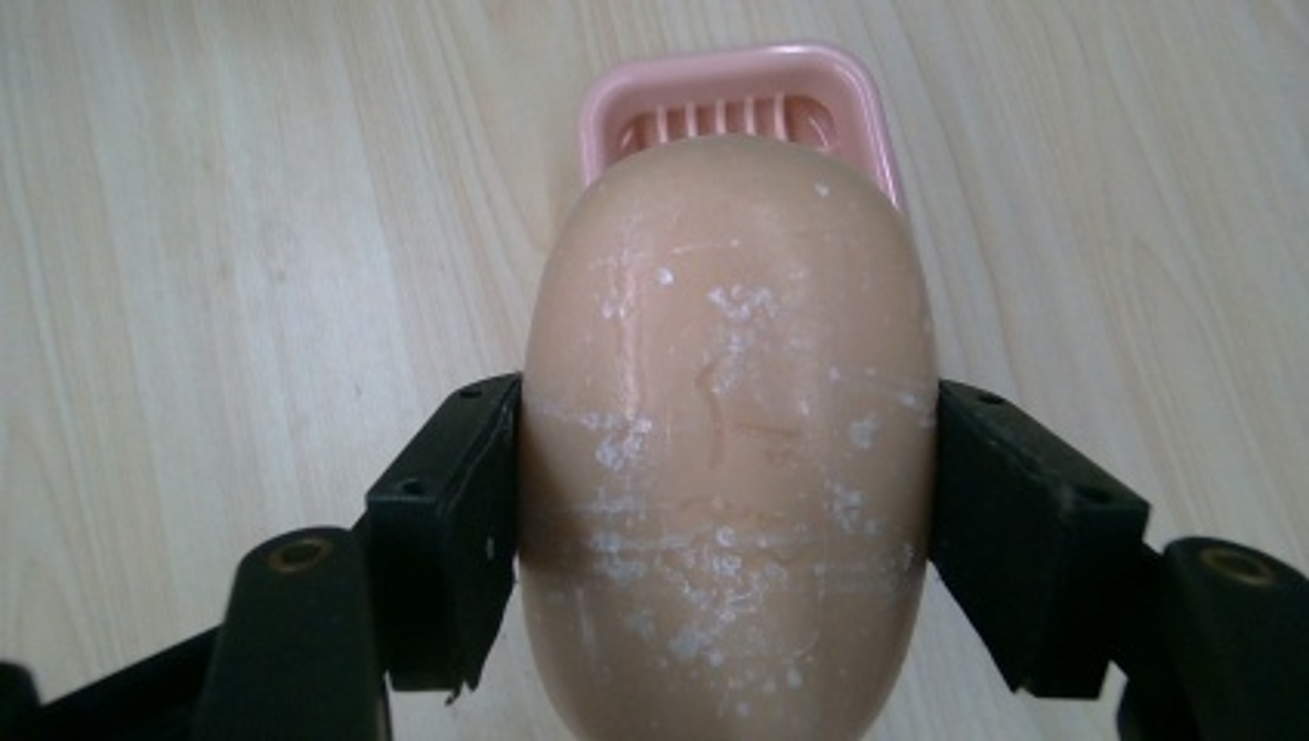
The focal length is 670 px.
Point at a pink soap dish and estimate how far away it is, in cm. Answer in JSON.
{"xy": [788, 91], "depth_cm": 19.0}
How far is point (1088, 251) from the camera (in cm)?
21.6
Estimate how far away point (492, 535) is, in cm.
7.6
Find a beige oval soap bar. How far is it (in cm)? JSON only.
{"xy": [730, 378], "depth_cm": 7.1}
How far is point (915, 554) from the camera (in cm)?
8.2
